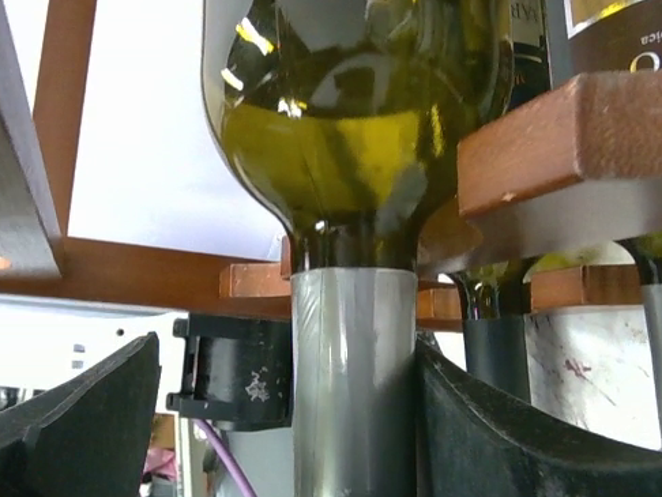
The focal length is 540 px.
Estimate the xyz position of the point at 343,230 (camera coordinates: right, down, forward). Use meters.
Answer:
(0.003, -0.004, 0.116)

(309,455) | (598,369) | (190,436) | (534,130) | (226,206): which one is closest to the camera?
(534,130)

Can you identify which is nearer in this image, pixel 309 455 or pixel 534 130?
pixel 534 130

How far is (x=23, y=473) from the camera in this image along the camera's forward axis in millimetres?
71

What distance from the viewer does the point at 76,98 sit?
257 millimetres

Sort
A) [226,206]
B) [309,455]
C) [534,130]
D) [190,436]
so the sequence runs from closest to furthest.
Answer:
[534,130] → [309,455] → [226,206] → [190,436]

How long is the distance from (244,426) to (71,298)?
152 mm

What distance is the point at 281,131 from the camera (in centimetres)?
11.2

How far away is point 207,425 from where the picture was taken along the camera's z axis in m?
0.356

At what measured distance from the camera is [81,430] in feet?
0.298

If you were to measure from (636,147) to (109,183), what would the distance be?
572 millimetres

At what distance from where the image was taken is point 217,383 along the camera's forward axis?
33.0 centimetres

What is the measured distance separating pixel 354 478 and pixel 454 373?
3.0 cm

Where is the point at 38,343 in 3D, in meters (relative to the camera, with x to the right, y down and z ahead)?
(-0.188, 0.061, 0.328)

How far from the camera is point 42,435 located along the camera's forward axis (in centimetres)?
7.9

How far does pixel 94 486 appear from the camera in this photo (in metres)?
0.096

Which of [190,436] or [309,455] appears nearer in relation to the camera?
[309,455]

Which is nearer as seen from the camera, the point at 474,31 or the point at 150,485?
the point at 474,31

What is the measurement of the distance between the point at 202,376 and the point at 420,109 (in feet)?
0.869

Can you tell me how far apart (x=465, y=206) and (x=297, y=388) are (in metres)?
0.054

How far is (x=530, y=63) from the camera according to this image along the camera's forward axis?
0.851 ft

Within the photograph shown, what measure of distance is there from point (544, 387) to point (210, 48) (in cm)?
22.7

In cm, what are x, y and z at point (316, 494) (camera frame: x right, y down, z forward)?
(-0.3, 5.2, 10.9)
